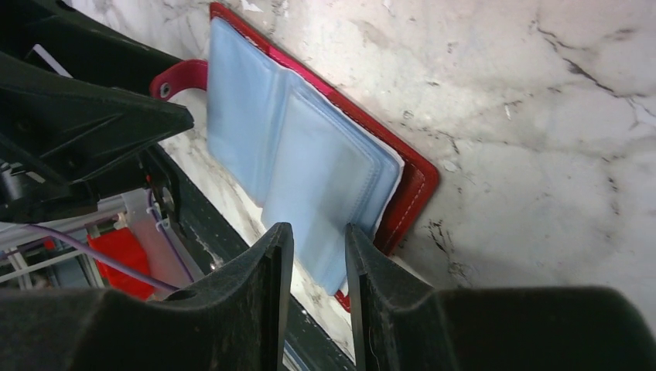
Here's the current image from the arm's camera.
what is distance of the spot at pixel 327,69 to the camera
(Unit: mm) Just the number.
Answer: 142
For this image, is the spot at pixel 350,239 less than 50 millimetres away from the camera? True or false?
Answer: False
How much more distant than the spot at pixel 444,48 is the spot at pixel 313,174? (Unit: mm) Just the number.
Answer: 57
